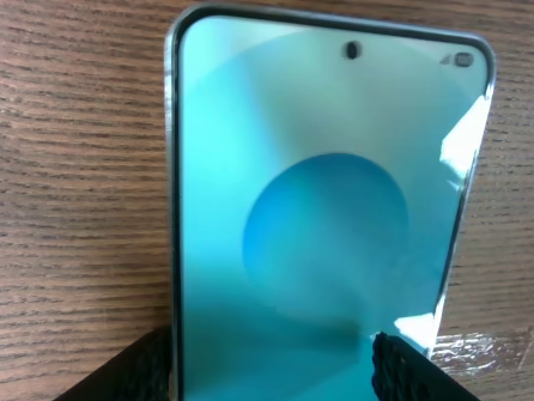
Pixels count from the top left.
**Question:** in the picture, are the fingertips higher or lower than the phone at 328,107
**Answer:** The fingertips are lower in the picture.

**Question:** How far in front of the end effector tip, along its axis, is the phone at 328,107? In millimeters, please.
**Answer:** 12 mm ahead.

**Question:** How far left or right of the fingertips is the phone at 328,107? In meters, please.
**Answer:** Roughly 0.012 m to the right for the phone at 328,107.

